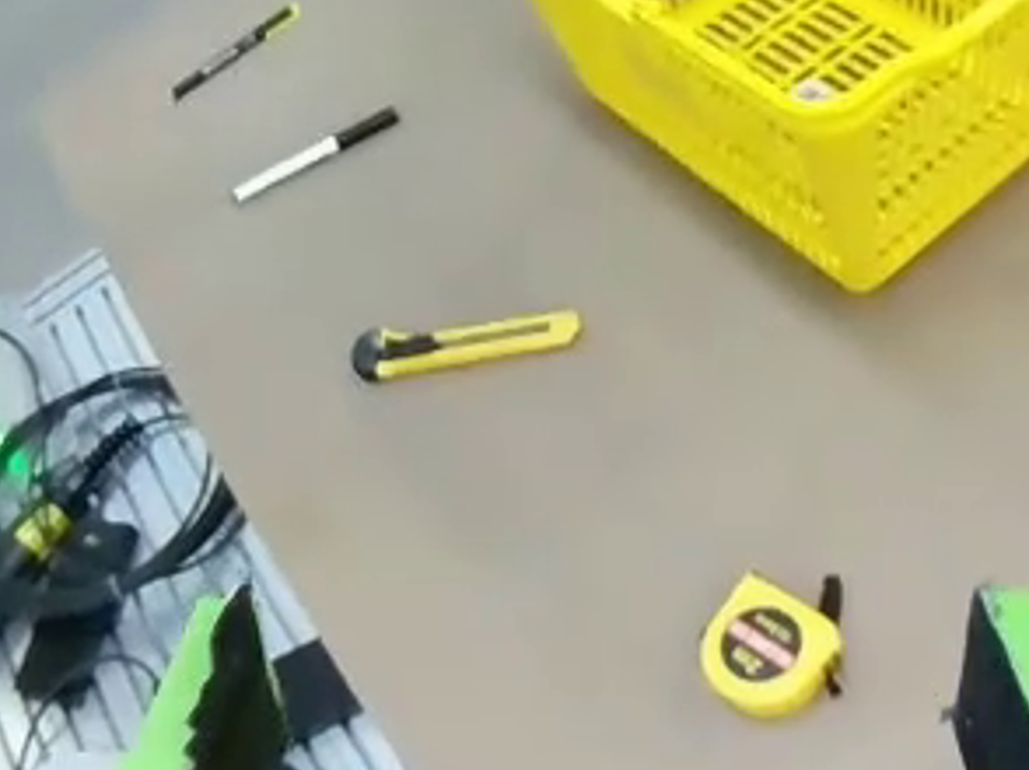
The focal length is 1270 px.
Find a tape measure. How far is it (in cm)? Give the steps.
Location: (771, 645)
Endpoints: (701, 647), (841, 647)
Size in the image = 841 - 701 = 140 px
Actual size ≈ 6.6 cm
Depth = focal length * actual size / size in the image = 1270 * 6.6 / 140 = 59.9 cm
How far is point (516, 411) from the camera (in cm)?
72.9
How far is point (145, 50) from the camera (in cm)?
108.8
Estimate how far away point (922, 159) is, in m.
0.635
